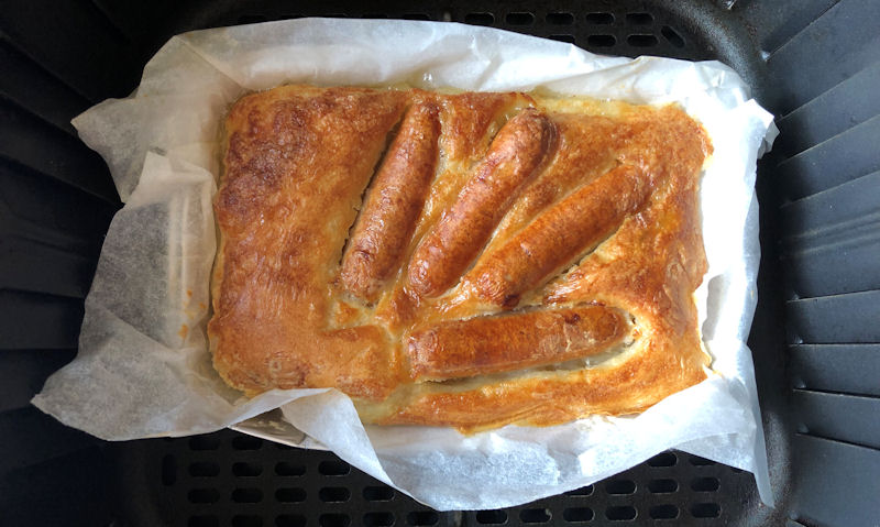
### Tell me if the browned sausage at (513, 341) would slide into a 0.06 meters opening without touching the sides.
yep

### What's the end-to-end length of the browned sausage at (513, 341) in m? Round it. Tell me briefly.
Best guess, 0.10 meters.

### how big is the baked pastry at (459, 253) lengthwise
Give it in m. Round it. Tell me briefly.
About 0.22 meters, I think.

